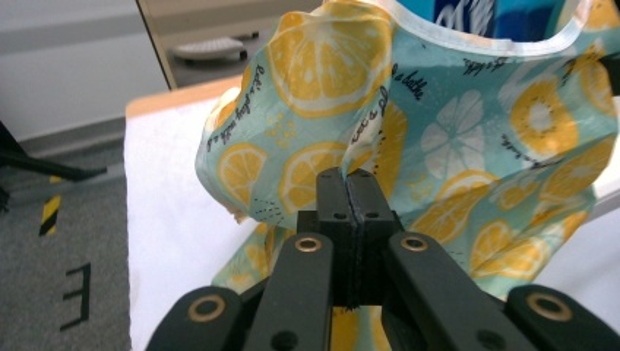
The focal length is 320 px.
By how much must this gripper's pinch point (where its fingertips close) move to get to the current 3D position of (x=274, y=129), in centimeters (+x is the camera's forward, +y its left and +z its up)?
(1.5, 2.4, 2.6)

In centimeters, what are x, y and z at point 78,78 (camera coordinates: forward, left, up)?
(127.0, 93.8, 39.3)

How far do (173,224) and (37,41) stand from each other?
4.266 ft

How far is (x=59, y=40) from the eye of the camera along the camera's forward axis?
46.09 inches

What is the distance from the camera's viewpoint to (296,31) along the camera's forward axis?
0.371 ft

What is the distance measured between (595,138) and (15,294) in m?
1.304

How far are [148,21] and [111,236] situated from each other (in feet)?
2.808

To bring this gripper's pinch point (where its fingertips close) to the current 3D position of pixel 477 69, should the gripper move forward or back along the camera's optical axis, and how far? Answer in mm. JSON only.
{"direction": "forward", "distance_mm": 19}

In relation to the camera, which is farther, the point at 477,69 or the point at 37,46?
the point at 37,46

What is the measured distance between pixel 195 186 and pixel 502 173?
0.307 m

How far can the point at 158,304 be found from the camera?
10.37 inches

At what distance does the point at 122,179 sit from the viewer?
1.243 m

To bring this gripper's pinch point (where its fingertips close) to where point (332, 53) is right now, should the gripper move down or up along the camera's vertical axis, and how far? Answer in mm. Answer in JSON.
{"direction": "up", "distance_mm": 49}

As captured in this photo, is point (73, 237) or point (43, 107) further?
point (43, 107)

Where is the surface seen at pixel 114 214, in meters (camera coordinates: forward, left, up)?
(1.122, 0.696, -0.137)

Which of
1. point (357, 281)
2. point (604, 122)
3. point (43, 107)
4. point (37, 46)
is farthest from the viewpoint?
point (43, 107)

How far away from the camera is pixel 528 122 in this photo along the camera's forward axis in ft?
0.521

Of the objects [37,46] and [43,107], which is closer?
[37,46]

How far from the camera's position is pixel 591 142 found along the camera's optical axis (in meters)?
0.161

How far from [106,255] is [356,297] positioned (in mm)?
1150

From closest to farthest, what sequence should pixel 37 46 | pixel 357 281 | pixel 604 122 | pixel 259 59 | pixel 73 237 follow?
pixel 357 281 → pixel 259 59 → pixel 604 122 → pixel 73 237 → pixel 37 46

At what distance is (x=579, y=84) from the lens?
0.158m

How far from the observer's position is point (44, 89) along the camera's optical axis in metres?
1.247

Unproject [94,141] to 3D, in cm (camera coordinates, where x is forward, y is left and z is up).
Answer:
(142.0, 97.5, 15.6)

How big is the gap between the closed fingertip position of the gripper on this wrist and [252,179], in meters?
0.046

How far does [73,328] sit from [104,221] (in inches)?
14.45

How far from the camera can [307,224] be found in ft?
0.295
